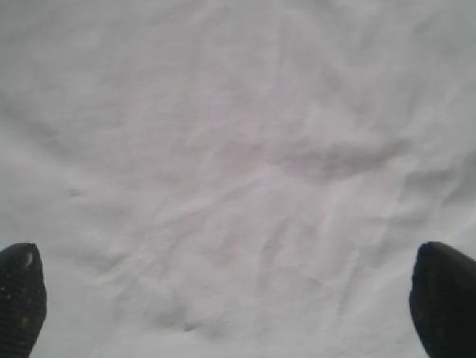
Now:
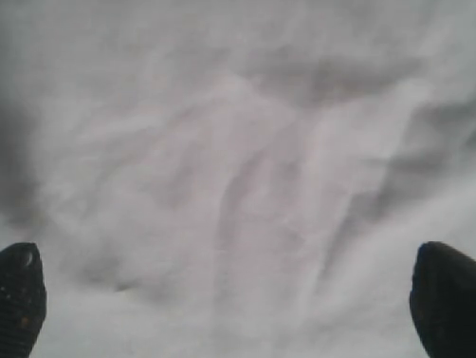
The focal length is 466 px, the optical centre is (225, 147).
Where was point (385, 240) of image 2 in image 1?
[388, 281]
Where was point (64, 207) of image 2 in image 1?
[144, 269]
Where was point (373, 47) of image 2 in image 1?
[370, 133]
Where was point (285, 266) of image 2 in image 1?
[310, 306]
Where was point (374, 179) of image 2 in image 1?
[376, 234]
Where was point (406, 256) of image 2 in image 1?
[405, 293]
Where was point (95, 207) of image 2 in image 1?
[167, 268]
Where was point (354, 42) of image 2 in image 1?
[355, 131]
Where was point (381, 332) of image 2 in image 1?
[388, 355]
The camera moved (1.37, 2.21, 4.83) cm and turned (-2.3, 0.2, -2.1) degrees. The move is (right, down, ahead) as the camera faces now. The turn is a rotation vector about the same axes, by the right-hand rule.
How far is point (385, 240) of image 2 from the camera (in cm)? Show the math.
In image 1: (388, 281)
Lens distortion: small
Without the rotation = (388, 281) rotated by (2.3, -0.2, 2.1) degrees = (380, 267)
Parallax in y = 267 − 240 = 27 px
Pixels from centre = 267 − 147 = 120 px
Depth = (focal length × move down − pixels from centre × move ahead) ÷ parallax = (466 × 2.21 − 120 × 4.83) ÷ 27 = (1029.86 − 579.6) ÷ 27 = 450.26 ÷ 27 = 16.7 cm
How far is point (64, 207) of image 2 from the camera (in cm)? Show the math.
In image 1: (144, 269)
Lens distortion: small
Without the rotation = (144, 269) rotated by (2.3, -0.2, 2.1) degrees = (139, 246)
Parallax in x = 139 − 64 = 75 px
Pixels from centre = 139 − 225 = -86 px
Depth = (focal length × move right − pixels from centre × move ahead) ÷ parallax = (466 × 1.37 − (-86) × 4.83) ÷ 75 = (638.42 − (-415.38)) ÷ 75 = 1053.8 ÷ 75 = 14.1 cm
